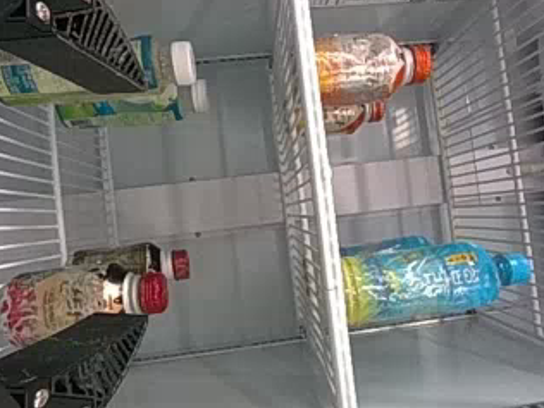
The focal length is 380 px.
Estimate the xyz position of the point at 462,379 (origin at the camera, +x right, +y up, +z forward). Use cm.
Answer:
(21.8, -20.2, 42.0)

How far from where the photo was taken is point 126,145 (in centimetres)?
63.1

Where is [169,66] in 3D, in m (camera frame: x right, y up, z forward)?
(-0.096, 0.129, 0.352)

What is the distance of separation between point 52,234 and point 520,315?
2.050 feet

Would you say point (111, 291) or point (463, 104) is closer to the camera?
point (111, 291)

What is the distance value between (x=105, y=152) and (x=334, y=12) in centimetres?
40.4

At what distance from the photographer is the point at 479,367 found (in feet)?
1.45

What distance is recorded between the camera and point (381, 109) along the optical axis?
49.7cm

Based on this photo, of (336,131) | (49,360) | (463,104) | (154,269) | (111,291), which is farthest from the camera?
(463,104)

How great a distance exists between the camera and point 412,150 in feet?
2.16

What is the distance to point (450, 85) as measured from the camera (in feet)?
1.96

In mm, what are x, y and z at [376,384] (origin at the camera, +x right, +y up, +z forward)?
(123, -214, 438)

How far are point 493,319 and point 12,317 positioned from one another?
0.62 metres

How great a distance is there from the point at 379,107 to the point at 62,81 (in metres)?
0.37

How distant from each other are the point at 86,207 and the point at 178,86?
26.2 cm

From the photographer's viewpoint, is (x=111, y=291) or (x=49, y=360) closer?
(x=49, y=360)

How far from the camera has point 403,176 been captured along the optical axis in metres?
0.63

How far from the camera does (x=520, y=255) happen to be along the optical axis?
357mm

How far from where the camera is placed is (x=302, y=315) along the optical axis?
594mm

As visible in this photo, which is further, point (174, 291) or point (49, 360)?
point (174, 291)

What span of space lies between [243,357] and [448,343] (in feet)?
0.98

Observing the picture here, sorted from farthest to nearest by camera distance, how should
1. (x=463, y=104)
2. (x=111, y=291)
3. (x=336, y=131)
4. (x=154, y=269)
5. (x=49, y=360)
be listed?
(x=463, y=104)
(x=336, y=131)
(x=154, y=269)
(x=111, y=291)
(x=49, y=360)

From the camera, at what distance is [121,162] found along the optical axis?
0.63m
